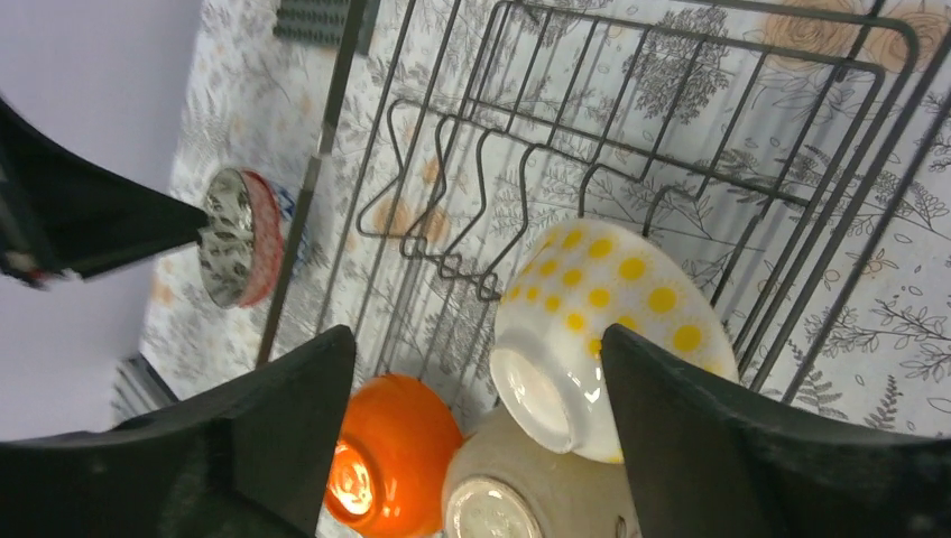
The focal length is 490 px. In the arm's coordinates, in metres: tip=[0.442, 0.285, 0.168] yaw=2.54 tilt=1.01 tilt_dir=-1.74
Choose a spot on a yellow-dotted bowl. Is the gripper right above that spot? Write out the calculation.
Yellow-dotted bowl: at (599, 279)
Spot straight below the gripper: (547, 321)
Offset right in the image ≈ 0.018 m
Offset up in the image ≈ 0.016 m
Image right, in the arm's axes = (cos(yaw), sin(yaw)) = (cos(2.54), sin(2.54)) = (-0.824, 0.566)
Image up, in the arm's axes = (-sin(yaw), cos(yaw)) = (-0.566, -0.824)
Move = offset right × image right + offset up × image up = 0.018 × (-0.824, 0.566) + 0.016 × (-0.566, -0.824) = (-0.024, -0.003) m
Goal = tip + move = (0.442, 0.285) + (-0.024, -0.003) = (0.418, 0.282) m
Length of the move = √((-0.024)² + (-0.003)²) = 0.024 m
Lined up (within 0.02 m)? 0.024 ≥ 0.02, so no
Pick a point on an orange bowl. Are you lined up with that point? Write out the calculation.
Orange bowl: at (400, 436)
Spot straight below the gripper: (547, 321)
Offset right in the image ≈ -0.129 m
Offset up in the image ≈ -0.084 m
Image right, in the arm's axes = (cos(yaw), sin(yaw)) = (cos(2.54), sin(2.54)) = (-0.824, 0.566)
Image up, in the arm's axes = (-sin(yaw), cos(yaw)) = (-0.566, -0.824)
Move = offset right × image right + offset up × image up = -0.129 × (-0.824, 0.566) + (-0.084) × (-0.566, -0.824) = (0.154, -0.004) m
Goal = tip + move = (0.442, 0.285) + (0.154, -0.004) = (0.596, 0.281) m
Length of the move = √(0.154² + (-0.004)²) = 0.154 m
Lined up (within 0.02 m)? 0.154 ≥ 0.02, so no
